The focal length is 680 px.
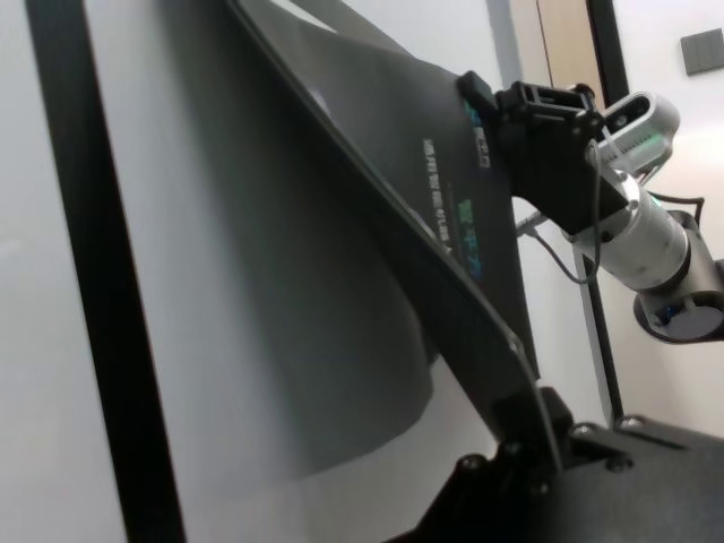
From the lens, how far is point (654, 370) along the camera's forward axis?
1.707m
